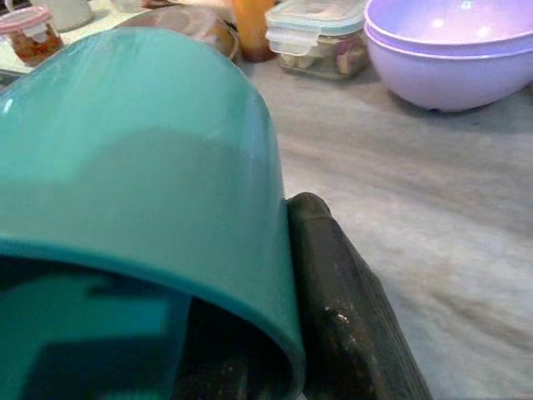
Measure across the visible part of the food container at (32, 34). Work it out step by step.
Real span ~ 6.8 cm
Opposite edges: (10, 44), (53, 26)
Span in pixels = sqrt((53 - 10)**2 + (44 - 26)**2) = 47 px
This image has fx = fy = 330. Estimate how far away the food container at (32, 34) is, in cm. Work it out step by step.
Distance from the camera = focal length * real span / span in pixels = 330 * 6.8 / 47 = 47.7 cm
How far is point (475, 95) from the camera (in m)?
0.233
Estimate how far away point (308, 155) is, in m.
0.270
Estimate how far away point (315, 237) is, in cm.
7.0
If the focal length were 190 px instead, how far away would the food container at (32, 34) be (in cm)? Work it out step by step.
Distance from the camera = focal length * real span / span in pixels = 190 * 6.8 / 47 = 27.5 cm
